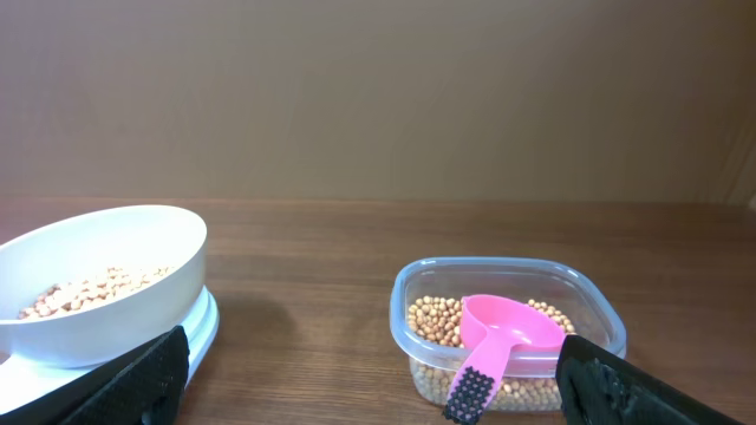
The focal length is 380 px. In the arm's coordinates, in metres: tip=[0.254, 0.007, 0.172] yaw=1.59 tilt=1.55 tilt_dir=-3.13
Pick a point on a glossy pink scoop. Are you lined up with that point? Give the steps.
Glossy pink scoop: pixel (509, 325)
Where the gripper would land, going straight down: below the picture
Error right in the picture ≈ 0.109 m
Error up in the picture ≈ 0.172 m
Picture right, in the arm's axes = (cos(yaw), sin(yaw)) = (cos(1.59), sin(1.59)) = (-0.019, 1.000)
Picture up, in the arm's axes = (-sin(yaw), cos(yaw)) = (-1.000, -0.019)
Move = error right × picture right + error up × picture up = 0.109 × (-0.019, 1.000) + 0.172 × (-1.000, -0.019) = (-0.174, 0.106) m
Target = tip + move = (0.254, 0.007) + (-0.174, 0.106) = (0.080, 0.113) m
Distance to move = √((-0.174)² + 0.106²) = 0.204 m
Lined up (within 0.02 m)? 0.204 ≥ 0.02, so no
